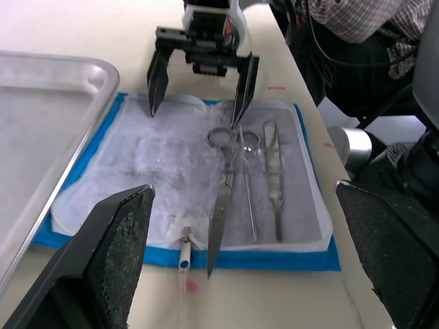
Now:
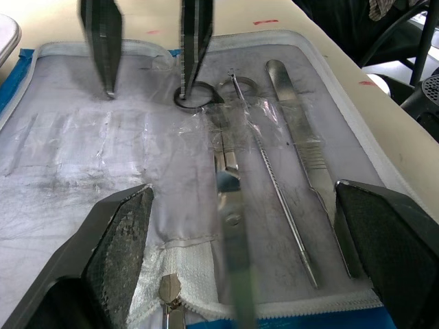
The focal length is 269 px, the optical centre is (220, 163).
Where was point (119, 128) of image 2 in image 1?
[170, 148]
